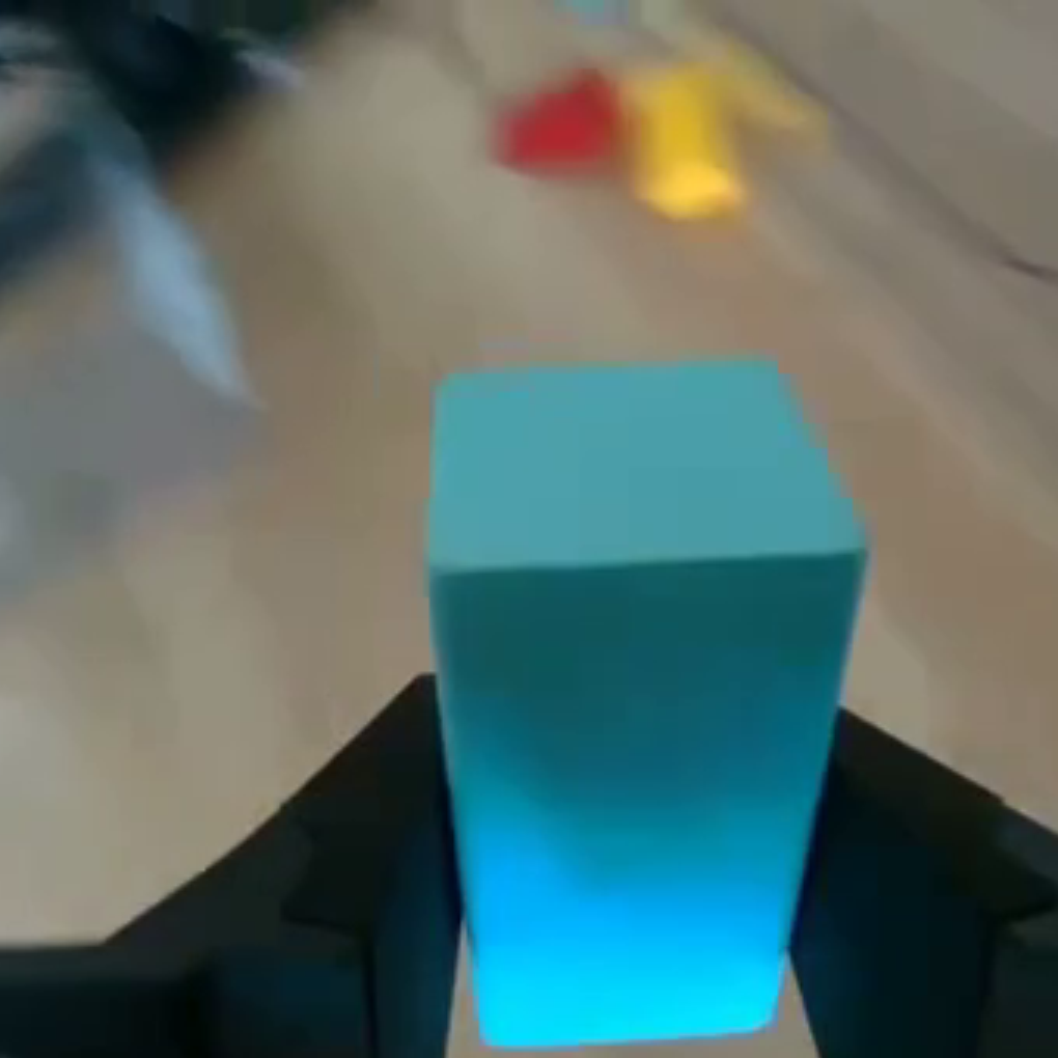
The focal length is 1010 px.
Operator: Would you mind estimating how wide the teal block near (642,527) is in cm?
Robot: 3.0 centimeters
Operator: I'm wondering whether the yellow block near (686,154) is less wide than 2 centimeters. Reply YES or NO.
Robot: NO
